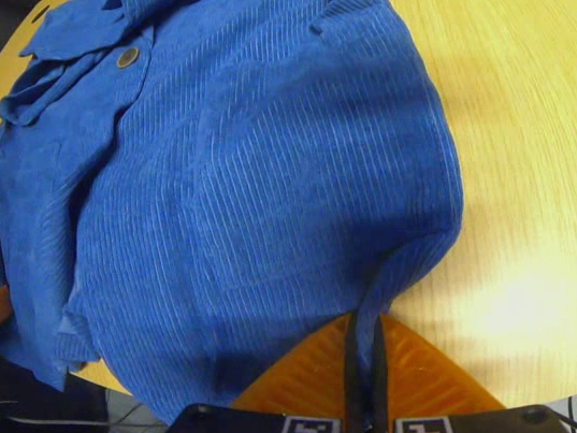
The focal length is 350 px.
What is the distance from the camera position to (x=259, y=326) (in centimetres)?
14.8

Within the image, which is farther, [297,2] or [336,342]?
[297,2]

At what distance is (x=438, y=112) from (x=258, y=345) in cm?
15.2

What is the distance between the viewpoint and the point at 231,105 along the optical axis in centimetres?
18.3

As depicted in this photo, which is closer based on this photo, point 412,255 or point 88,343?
point 412,255

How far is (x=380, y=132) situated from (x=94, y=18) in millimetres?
307

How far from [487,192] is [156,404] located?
204 millimetres

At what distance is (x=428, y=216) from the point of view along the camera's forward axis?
0.141 m

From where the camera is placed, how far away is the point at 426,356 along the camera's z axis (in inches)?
4.25

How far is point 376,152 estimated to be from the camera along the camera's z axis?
0.496 feet

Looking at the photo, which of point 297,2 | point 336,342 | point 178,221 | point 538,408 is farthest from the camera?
point 297,2

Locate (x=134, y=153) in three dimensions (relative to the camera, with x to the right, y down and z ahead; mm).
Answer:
(-96, -41, 192)

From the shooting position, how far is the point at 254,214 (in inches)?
6.23

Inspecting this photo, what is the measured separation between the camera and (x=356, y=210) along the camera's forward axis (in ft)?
0.489

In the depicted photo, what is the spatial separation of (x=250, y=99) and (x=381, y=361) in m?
0.159

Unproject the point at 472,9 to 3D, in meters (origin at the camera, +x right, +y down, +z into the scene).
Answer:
(0.115, -0.158, 0.165)

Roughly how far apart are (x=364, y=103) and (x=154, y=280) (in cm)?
14.5

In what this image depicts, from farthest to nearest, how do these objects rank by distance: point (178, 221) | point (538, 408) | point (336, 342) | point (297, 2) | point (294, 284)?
point (297, 2) > point (178, 221) > point (294, 284) > point (336, 342) > point (538, 408)

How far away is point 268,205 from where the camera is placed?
0.158 metres

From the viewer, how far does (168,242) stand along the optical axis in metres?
0.166

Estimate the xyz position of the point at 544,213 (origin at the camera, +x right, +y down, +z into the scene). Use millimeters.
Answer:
(117, 0, 127)

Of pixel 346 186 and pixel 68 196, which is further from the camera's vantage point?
pixel 68 196

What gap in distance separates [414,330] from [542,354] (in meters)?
0.064
